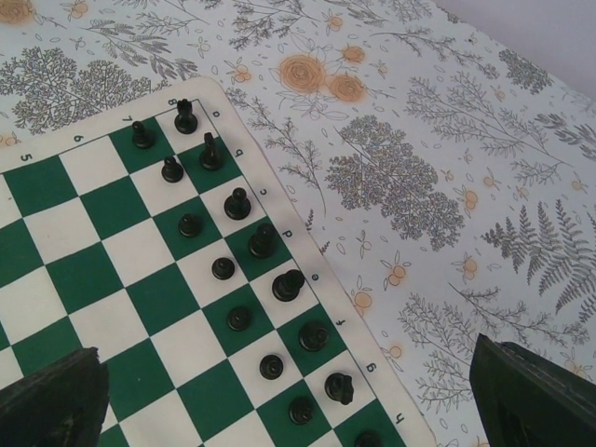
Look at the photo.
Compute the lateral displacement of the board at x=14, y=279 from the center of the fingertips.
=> left by 184 millimetres
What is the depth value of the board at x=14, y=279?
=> 257 millimetres
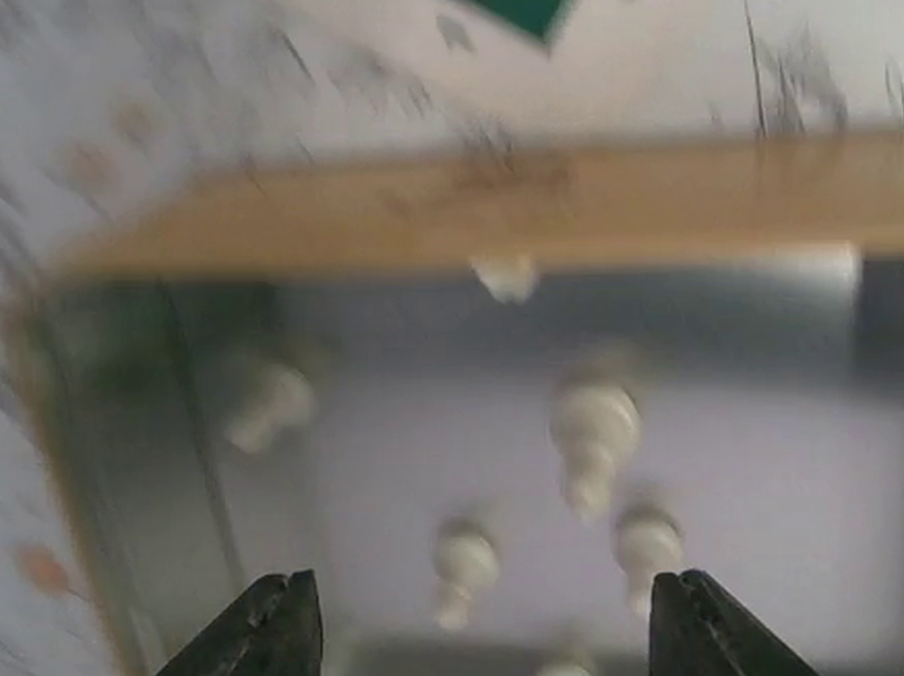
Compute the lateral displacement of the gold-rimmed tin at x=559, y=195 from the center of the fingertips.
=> right by 13 millimetres
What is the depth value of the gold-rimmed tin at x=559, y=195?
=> 156 millimetres
